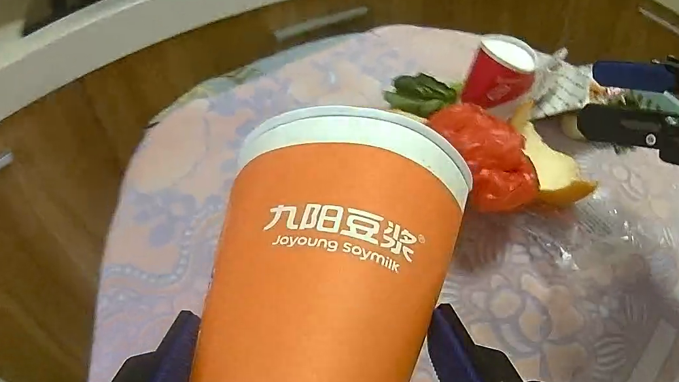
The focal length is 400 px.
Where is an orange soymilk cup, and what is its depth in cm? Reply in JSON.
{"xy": [328, 285], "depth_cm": 9.4}
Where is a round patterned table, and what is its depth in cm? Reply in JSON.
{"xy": [612, 324], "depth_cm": 20.3}
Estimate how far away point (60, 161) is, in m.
0.384
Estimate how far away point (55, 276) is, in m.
0.462
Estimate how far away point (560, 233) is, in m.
0.252
